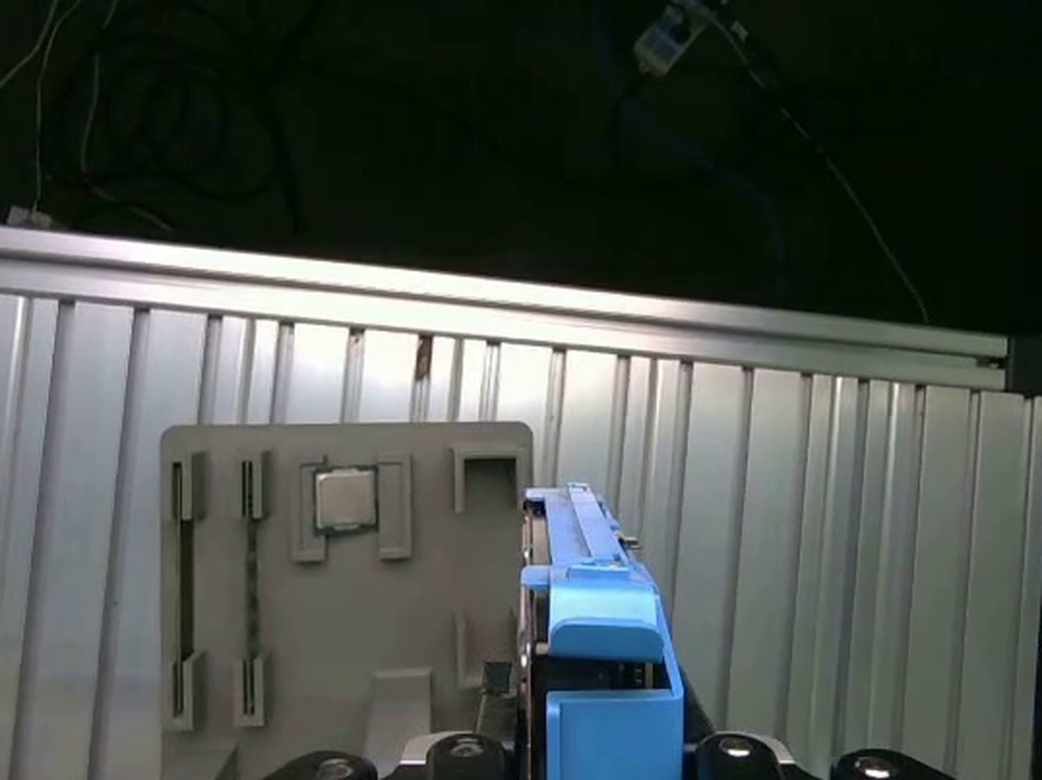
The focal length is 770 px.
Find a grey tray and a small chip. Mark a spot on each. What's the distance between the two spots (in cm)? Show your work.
Grey tray: at (241, 562), depth ≈ 42.1 cm
Small chip: at (339, 498), depth ≈ 42.4 cm
Gap across the image ≈ 6.5 cm
Depth gap = 42.4 - 42.1 = 0.3 cm
Total distance = √(gap across the image² + depth gap²) = √(6.5² + 0.3²) = 6.5 cm
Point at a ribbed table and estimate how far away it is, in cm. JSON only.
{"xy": [820, 504], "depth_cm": 48.3}
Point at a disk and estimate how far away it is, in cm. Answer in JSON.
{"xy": [597, 647], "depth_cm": 11.7}
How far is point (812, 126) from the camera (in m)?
1.355
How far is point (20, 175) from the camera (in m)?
1.187
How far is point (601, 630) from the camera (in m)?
0.117
